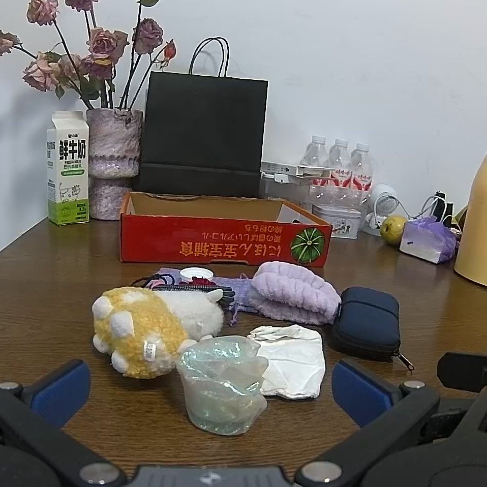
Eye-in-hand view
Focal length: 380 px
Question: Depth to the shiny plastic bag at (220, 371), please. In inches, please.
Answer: The shiny plastic bag at (220, 371) is at a depth of 9.1 in.

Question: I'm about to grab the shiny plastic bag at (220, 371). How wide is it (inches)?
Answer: To fit around the shiny plastic bag at (220, 371), the fingers should spread 2.0 in.

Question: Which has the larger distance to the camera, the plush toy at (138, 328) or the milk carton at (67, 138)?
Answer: Looking at the plush toy at (138, 328) and the milk carton at (67, 138), the one further back is the milk carton.

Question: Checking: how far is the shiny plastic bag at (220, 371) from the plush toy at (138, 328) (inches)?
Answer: The distance separating the shiny plastic bag at (220, 371) and the plush toy at (138, 328) is roughly 2.5 in.

